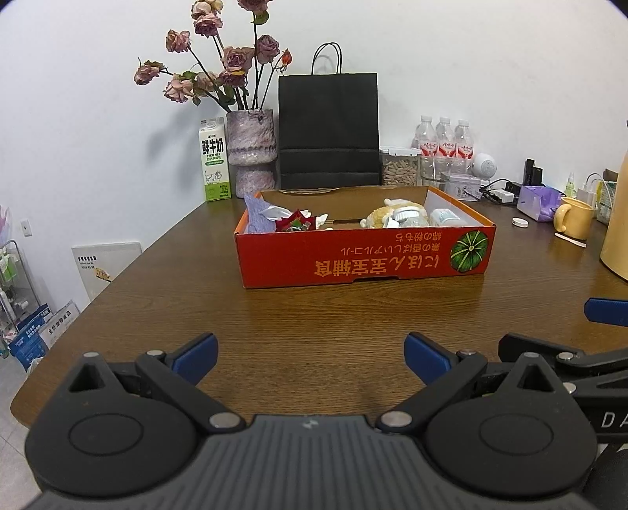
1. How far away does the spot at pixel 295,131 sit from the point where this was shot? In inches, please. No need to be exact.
approximately 27 in
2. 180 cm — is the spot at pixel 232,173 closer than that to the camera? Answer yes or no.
yes
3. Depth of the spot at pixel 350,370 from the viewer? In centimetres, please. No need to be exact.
approximately 23 cm
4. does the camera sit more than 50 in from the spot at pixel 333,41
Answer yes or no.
no
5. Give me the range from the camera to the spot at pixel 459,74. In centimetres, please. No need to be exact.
approximately 68 cm
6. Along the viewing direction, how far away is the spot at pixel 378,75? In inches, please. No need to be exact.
approximately 28 in
